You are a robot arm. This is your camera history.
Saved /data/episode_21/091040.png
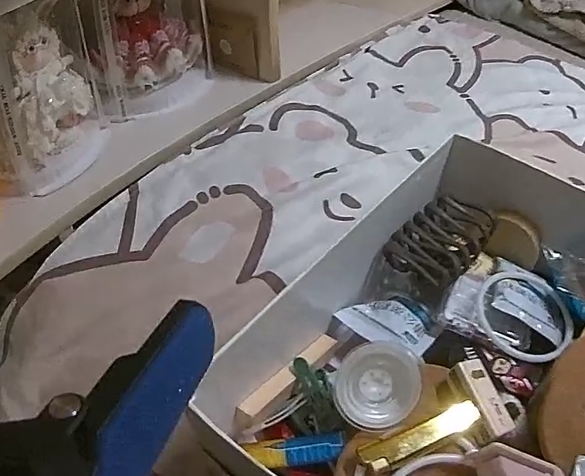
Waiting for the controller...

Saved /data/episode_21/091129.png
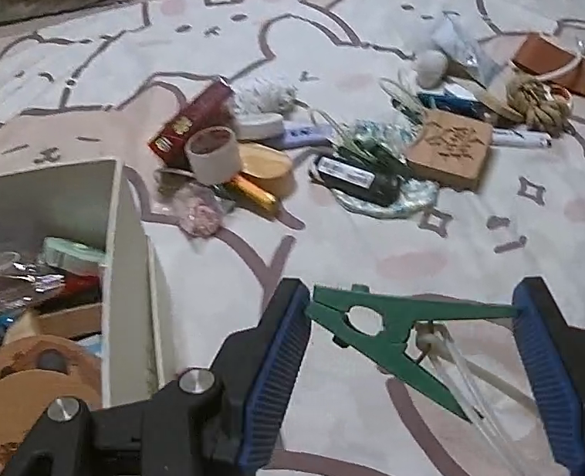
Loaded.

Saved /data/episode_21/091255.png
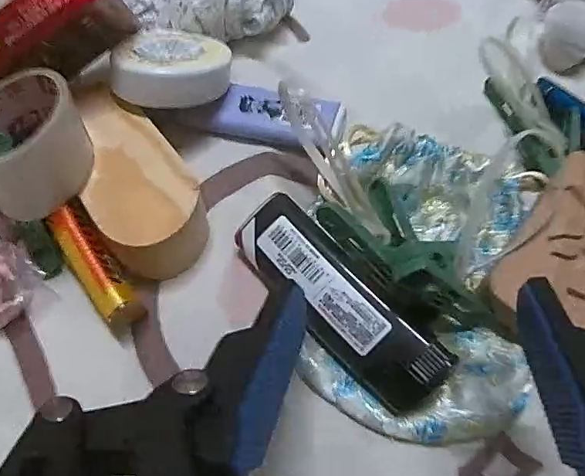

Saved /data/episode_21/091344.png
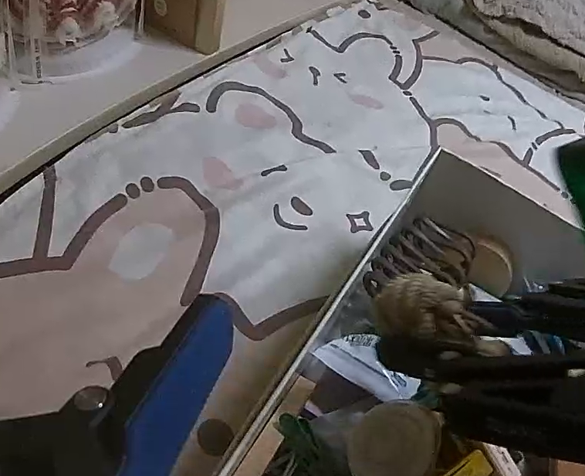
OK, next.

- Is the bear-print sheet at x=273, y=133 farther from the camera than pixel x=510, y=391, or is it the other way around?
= bear-print sheet at x=273, y=133
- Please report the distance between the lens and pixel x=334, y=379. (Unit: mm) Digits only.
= 288
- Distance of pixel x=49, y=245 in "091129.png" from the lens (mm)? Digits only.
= 272
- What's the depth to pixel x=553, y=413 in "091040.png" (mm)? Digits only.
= 236
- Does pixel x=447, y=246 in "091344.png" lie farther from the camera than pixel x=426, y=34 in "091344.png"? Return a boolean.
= false
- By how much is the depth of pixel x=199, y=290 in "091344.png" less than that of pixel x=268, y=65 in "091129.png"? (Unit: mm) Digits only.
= 204
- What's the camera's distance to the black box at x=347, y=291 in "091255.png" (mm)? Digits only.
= 141
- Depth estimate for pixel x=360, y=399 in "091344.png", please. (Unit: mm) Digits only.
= 283
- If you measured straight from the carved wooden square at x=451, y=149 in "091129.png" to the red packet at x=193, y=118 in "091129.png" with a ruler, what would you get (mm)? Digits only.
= 224
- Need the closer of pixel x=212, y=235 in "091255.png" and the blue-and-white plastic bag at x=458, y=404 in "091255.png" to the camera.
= blue-and-white plastic bag at x=458, y=404 in "091255.png"
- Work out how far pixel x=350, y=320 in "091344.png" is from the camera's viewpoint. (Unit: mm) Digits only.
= 318
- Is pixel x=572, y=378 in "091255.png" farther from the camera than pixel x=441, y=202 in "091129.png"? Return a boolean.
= false
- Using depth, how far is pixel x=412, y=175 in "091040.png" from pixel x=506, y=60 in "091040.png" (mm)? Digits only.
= 545
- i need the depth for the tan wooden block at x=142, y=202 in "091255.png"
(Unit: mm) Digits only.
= 152
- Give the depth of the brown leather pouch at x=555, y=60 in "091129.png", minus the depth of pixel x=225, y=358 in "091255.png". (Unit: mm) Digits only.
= 371
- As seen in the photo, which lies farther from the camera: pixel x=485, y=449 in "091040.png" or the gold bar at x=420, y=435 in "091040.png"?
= gold bar at x=420, y=435 in "091040.png"
